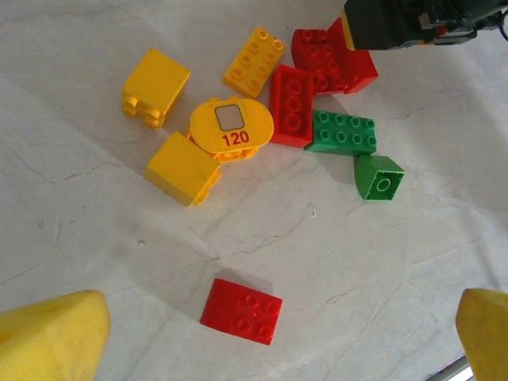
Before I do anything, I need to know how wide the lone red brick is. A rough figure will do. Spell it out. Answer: Three centimetres
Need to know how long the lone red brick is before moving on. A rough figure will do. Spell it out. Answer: Five centimetres
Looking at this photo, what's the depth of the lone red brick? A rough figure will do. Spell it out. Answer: Twenty-four centimetres
